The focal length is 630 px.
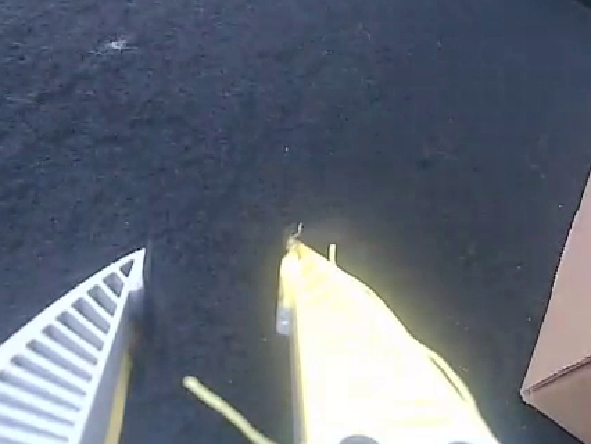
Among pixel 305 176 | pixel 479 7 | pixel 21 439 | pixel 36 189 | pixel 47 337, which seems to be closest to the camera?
pixel 21 439

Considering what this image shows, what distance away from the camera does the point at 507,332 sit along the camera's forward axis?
0.249 m

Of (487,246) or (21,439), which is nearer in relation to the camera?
(21,439)

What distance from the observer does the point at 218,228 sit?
0.745ft

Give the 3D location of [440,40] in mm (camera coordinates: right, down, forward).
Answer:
(75, -94, 330)

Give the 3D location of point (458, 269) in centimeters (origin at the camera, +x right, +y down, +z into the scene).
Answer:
(6.3, 1.8, 25.6)

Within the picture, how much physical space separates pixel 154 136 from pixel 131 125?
0.010m

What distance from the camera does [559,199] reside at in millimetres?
298

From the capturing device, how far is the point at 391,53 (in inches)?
12.30

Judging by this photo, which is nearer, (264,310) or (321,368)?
(321,368)

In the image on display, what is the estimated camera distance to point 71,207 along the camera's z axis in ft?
0.688

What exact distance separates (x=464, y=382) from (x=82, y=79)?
180mm

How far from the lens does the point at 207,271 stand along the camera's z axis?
0.710 feet

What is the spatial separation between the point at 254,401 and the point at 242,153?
0.315ft

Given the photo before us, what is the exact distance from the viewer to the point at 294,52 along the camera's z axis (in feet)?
0.951

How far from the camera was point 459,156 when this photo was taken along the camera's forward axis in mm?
290

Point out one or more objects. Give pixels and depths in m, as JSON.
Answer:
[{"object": "table", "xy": [72, 53], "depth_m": 0.244}]

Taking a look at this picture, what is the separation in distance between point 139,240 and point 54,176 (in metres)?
0.038
